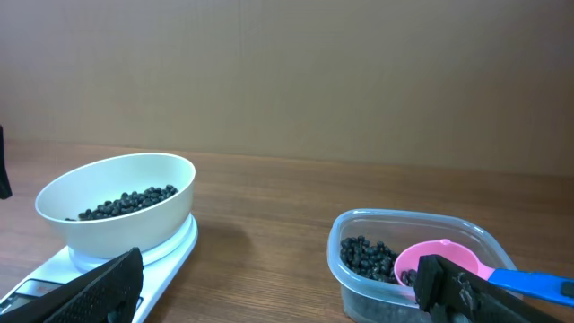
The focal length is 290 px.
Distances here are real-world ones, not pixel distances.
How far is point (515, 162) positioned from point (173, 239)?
0.628m

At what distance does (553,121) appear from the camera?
1.704 ft

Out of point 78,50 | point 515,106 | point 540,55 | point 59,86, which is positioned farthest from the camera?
point 59,86

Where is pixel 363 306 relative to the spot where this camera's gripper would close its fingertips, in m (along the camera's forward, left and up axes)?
(0.167, -0.072, -0.097)

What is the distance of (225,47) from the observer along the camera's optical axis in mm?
583

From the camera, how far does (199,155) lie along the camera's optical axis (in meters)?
0.668

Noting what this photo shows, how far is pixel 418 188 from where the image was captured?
51.7 centimetres

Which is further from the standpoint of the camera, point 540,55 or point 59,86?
point 59,86

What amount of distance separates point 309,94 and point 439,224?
36.0cm

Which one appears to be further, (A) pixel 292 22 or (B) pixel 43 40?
(B) pixel 43 40

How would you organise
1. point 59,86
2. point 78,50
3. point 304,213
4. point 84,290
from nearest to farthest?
point 84,290, point 304,213, point 78,50, point 59,86

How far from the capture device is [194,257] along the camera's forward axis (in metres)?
0.368

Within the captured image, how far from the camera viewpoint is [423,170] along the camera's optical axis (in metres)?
0.580

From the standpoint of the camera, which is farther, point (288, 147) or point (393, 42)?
point (288, 147)

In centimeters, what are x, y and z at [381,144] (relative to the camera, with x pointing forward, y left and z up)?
(60.0, -20.2, 3.3)

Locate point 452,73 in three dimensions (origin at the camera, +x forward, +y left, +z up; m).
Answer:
(0.520, -0.304, 0.158)

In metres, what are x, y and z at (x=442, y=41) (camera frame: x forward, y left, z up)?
(0.503, -0.277, 0.208)

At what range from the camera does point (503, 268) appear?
251mm

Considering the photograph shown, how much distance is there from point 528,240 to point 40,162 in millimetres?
916

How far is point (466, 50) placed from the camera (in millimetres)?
502

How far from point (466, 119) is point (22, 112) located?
41.28 inches

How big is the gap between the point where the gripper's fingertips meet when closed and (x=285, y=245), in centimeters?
30.1

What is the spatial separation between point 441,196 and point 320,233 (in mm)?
238

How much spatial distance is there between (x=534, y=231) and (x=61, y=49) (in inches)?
37.89

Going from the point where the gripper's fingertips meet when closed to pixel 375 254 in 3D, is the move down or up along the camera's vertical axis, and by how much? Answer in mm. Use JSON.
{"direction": "down", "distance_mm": 66}

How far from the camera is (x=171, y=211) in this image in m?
0.311

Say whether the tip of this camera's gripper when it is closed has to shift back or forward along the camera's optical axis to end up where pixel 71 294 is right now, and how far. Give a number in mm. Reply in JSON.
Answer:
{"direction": "back", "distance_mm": 30}
